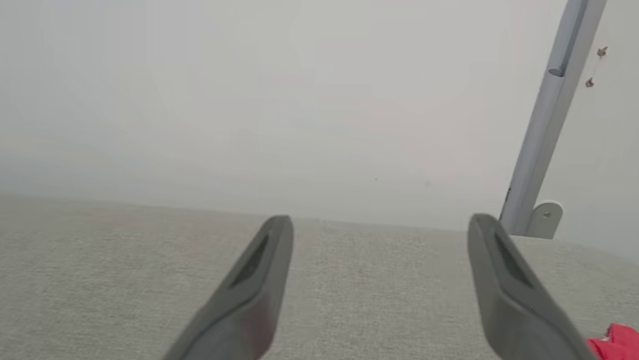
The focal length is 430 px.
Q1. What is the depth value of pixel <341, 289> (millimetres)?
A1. 334 millimetres

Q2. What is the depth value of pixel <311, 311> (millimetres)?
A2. 315 millimetres

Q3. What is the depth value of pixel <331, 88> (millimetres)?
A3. 483 millimetres

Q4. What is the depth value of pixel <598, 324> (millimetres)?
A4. 313 millimetres

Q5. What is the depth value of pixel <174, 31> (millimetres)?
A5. 463 millimetres

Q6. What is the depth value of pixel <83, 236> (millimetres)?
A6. 382 millimetres

